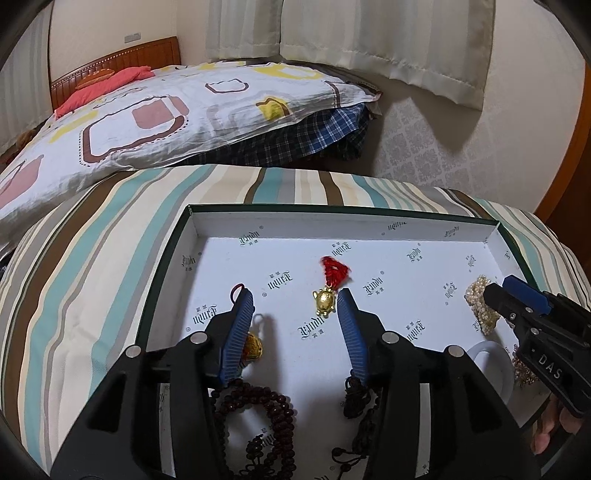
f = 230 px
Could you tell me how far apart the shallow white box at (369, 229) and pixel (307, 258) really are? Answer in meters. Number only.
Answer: 0.061
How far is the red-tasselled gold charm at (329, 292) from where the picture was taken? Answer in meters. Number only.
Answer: 0.157
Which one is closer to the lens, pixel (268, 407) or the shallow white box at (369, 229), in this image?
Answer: pixel (268, 407)
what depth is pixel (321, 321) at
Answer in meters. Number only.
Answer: 0.146
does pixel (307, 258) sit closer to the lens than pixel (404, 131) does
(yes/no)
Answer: yes
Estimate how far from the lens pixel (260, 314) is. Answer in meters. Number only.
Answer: 0.147
